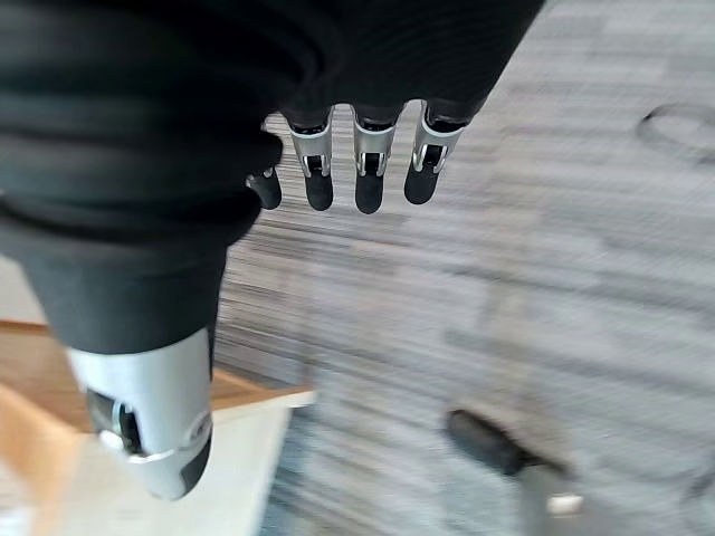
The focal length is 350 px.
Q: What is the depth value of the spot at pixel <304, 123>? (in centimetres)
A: Looks like 11.6 cm.
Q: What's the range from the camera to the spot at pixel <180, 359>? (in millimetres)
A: 66 mm from the camera.
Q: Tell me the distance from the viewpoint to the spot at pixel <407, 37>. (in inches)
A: Somewhere near 2.4 in.
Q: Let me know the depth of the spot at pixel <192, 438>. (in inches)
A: Maybe 3.1 in.
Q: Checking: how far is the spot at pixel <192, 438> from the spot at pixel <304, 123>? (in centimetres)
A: Somewhere around 9.7 cm.
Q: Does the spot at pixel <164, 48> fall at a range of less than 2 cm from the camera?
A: No.
